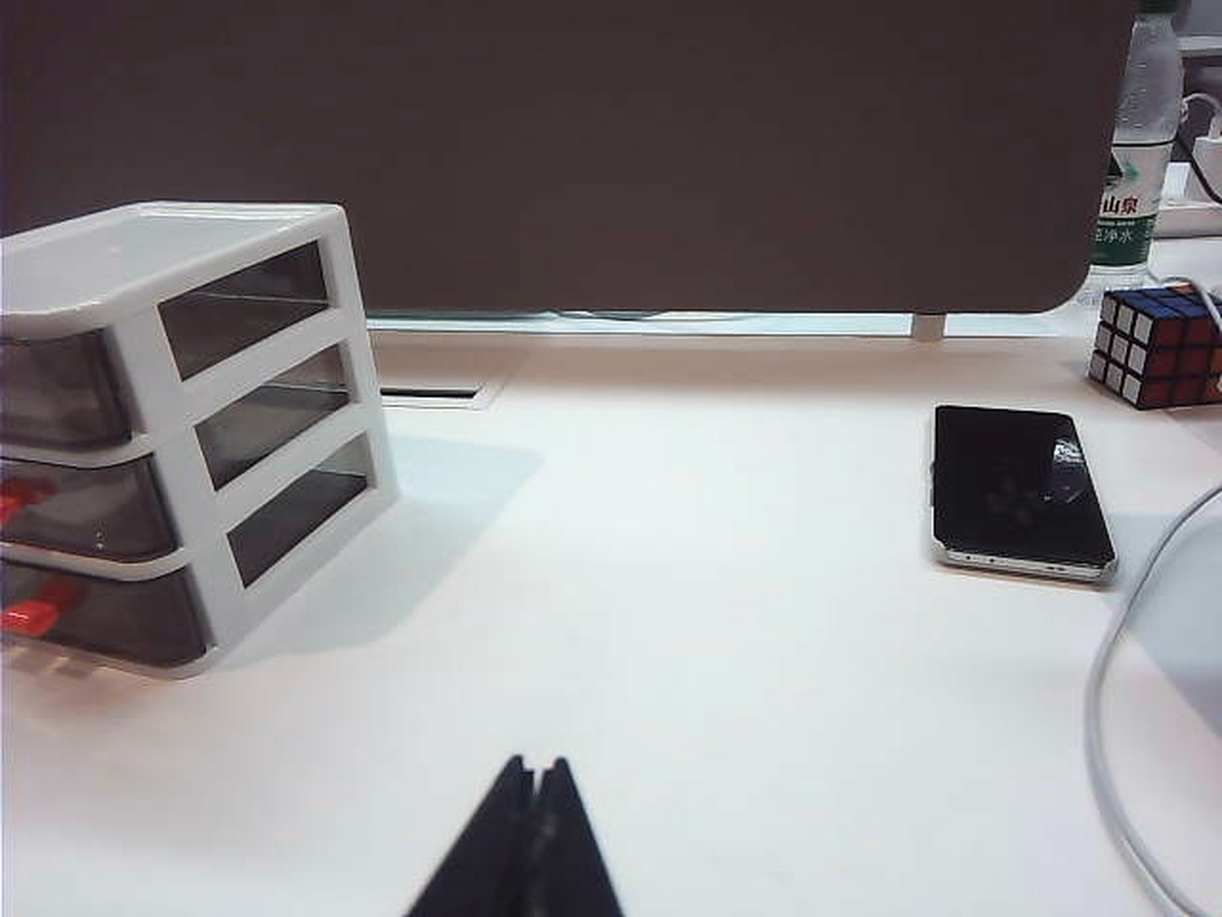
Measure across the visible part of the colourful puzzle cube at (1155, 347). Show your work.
Actual span ≈ 7.4 cm
Opposite edges: (1155, 289), (1155, 407)
Span in pixels = 407 − 289 = 118 px
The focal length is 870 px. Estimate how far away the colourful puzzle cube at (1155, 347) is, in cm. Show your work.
Depth = focal length × actual span / span in pixels = 870 × 7.4 / 118 = 54.6 cm
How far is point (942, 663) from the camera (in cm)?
34.4
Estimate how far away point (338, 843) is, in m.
0.282
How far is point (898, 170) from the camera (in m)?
0.592
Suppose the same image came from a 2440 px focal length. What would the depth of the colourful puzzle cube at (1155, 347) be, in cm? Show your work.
Depth = focal length × actual span / span in pixels = 2440 × 7.4 / 118 = 153.0 cm
